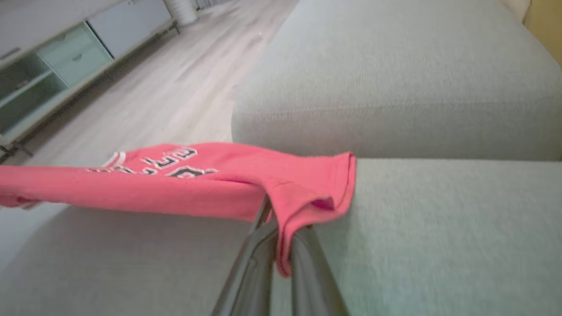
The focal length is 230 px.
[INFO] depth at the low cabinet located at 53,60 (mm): 1574
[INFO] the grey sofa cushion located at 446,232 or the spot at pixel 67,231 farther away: spot at pixel 67,231
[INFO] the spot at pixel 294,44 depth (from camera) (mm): 532
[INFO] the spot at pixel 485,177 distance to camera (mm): 198
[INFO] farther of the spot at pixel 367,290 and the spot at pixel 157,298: spot at pixel 157,298
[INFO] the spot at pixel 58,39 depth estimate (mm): 1602
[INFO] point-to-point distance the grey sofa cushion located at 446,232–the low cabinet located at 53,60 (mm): 2352
